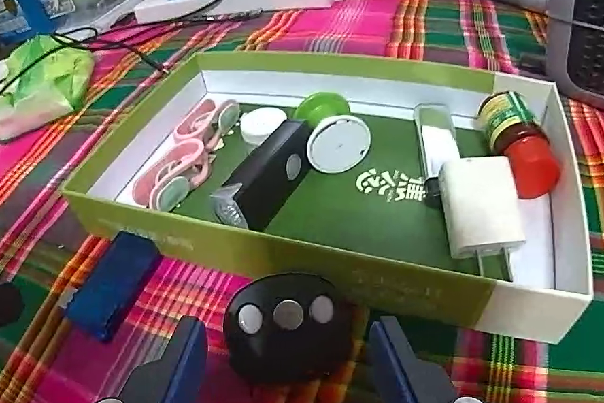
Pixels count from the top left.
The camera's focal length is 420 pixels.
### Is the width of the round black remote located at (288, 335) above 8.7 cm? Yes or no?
No.

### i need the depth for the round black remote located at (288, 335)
Around 0.140 m.

